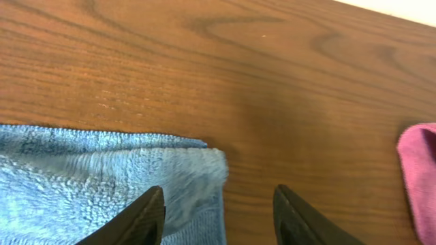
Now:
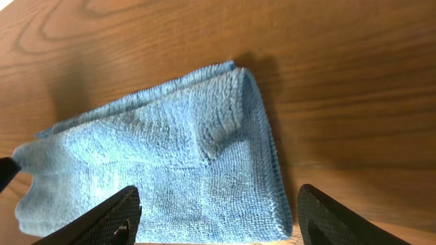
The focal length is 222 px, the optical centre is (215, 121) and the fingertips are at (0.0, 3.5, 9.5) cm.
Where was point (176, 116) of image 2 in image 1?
[132, 174]
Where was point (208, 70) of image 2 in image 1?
[169, 139]
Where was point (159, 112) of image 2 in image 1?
[102, 166]
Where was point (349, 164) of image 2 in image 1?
out of view
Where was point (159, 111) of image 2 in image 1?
[102, 166]
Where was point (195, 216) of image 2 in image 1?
out of view
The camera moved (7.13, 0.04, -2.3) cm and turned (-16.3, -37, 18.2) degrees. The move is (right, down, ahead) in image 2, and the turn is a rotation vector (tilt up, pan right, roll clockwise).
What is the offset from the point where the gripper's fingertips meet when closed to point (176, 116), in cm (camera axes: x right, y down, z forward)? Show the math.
Match in image 1: (132, 174)
Lens distortion: small
With the camera's turn undone = (132, 174) rotated by (16.3, 37, -18.2) degrees = (290, 108)
Disparity in x = 290 - 176 = 114 px
Pixels from centre = 290 - 215 = 75 px
Depth = (focal length · move right - pixels from centre · move ahead) / disparity = (222 · 7.13 - 75 · (-2.3)) / 114 = (1582.86 - (-172.5)) / 114 = 1755.36 / 114 = 15.4 cm
Right of the camera = (x - centre x) · depth / focal length = (176 - 215) · 15.4 / 222 = -2.7 cm
Down from the camera = (y - centre y) · depth / focal length = (116 - 121) · 15.4 / 222 = -0.3 cm
Offset = (right, down, depth) - fingertips = (-2.7, -0.3, 15.4) - (0.0, 3.5, 9.5) = (-2.7, -3.8, 5.9) cm
Is that point where the fingertips would close? no
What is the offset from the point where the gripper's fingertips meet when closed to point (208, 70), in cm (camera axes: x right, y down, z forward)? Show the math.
Match in image 1: (169, 139)
Lens distortion: small
With the camera's turn undone = (169, 139) rotated by (16.3, 37, -18.2) degrees = (317, 62)
Disparity in x = 317 - 208 = 109 px
Pixels from centre = 317 - 215 = 102 px
Depth = (focal length · move right - pixels from centre · move ahead) / disparity = (222 · 7.13 - 102 · (-2.3)) / 109 = (1582.86 - (-234.6)) / 109 = 1817.46 / 109 = 16.7 cm
Right of the camera = (x - centre x) · depth / focal length = (208 - 215) · 16.7 / 222 = -0.5 cm
Down from the camera = (y - centre y) · depth / focal length = (70 - 121) · 16.7 / 222 = -3.8 cm
Offset = (right, down, depth) - fingertips = (-0.5, -3.8, 16.7) - (0.0, 3.5, 9.5) = (-0.5, -7.3, 7.2) cm
Is that point where the fingertips would close? no
